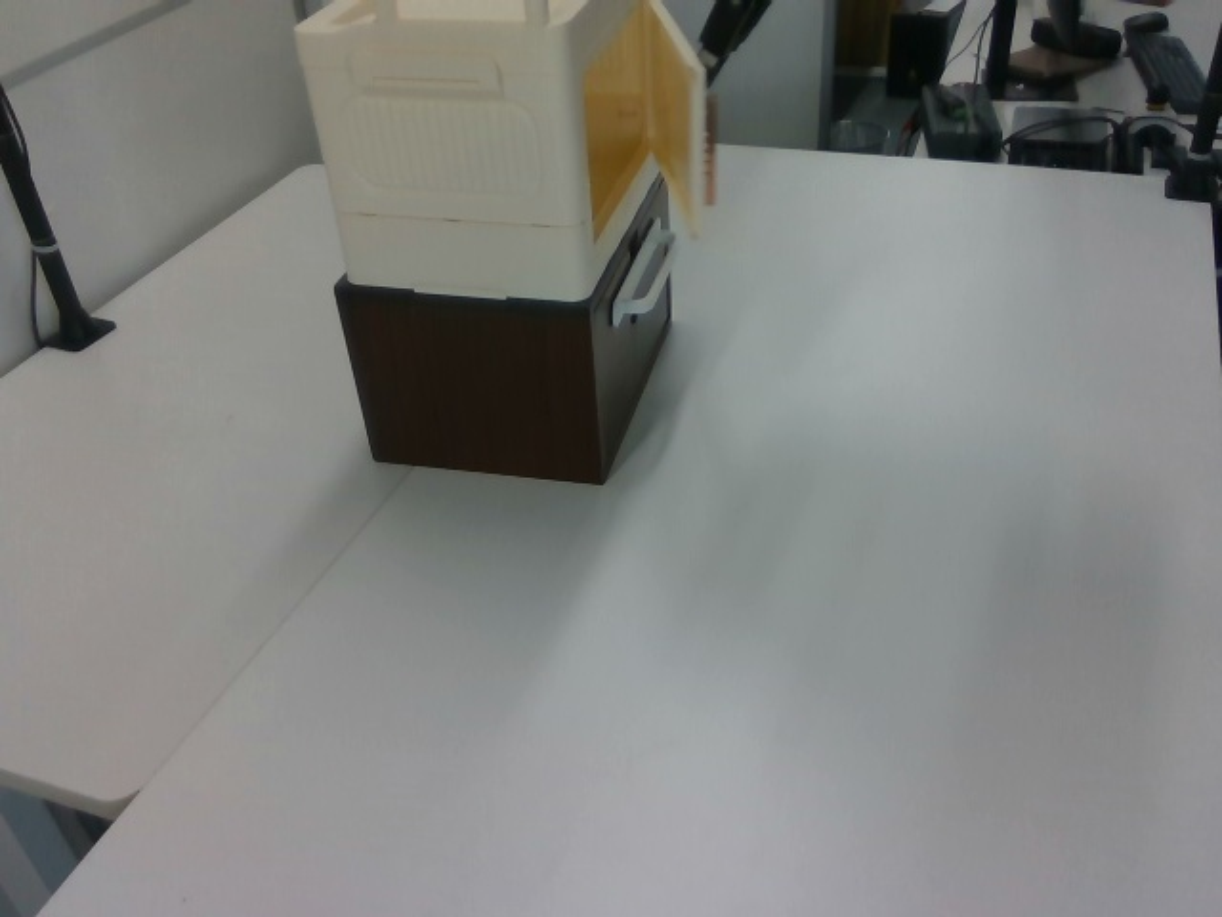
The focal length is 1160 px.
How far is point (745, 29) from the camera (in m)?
1.02
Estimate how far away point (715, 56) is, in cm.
103.3
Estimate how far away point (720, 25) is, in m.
0.99
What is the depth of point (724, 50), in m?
1.01
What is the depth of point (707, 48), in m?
1.03
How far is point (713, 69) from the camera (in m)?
1.05
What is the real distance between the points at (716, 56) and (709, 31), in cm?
3.3
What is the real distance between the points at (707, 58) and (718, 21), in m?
0.06
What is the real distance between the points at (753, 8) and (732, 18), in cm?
4.1
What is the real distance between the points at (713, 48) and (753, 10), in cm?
4.6
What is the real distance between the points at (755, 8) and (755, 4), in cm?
0.4
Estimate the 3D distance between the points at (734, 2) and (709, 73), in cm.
8.9
